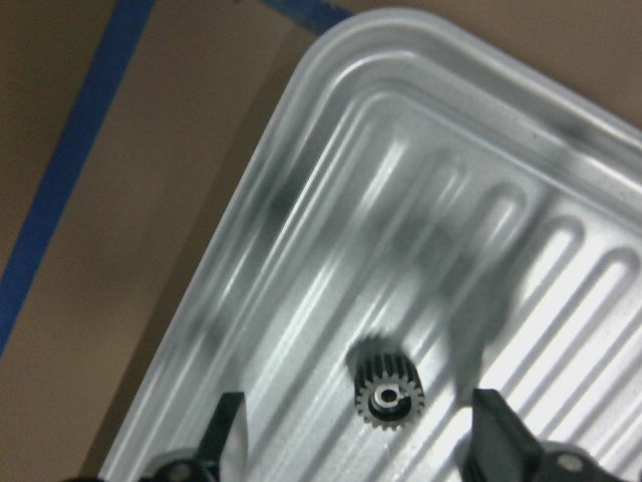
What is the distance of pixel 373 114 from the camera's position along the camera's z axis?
13.2cm

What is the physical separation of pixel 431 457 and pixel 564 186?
0.323ft

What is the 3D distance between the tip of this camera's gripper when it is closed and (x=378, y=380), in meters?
0.023

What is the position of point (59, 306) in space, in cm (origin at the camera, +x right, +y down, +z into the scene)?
(-8.8, 2.2, 15.5)

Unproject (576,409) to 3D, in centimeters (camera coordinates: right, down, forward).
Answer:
(8.2, 5.5, 15.1)

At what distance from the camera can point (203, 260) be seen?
0.474 feet

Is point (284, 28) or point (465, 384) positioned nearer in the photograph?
point (284, 28)

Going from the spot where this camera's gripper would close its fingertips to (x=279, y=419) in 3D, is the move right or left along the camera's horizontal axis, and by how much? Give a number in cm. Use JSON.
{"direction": "left", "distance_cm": 2.7}

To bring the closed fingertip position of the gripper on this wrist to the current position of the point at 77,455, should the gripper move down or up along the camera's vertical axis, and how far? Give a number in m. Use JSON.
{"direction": "down", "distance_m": 0.020}

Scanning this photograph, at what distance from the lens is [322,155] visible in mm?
135

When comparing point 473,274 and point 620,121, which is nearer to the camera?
point 620,121

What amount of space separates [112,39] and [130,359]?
101 mm

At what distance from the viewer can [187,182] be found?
142mm

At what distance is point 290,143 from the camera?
0.133m

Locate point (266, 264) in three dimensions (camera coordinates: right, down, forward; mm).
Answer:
(-18, 7, 145)

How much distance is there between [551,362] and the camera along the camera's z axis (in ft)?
0.485

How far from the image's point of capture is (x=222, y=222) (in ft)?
0.459

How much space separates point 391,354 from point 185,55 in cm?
11.0

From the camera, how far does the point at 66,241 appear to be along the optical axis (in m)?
0.149

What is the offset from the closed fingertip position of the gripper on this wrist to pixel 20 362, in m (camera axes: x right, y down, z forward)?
(-0.117, -0.016, 0.001)

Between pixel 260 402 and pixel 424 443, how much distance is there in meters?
0.057

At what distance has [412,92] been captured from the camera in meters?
0.130

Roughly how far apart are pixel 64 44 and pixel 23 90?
0.063 ft

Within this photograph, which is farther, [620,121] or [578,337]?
[578,337]

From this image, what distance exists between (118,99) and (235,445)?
0.342 feet
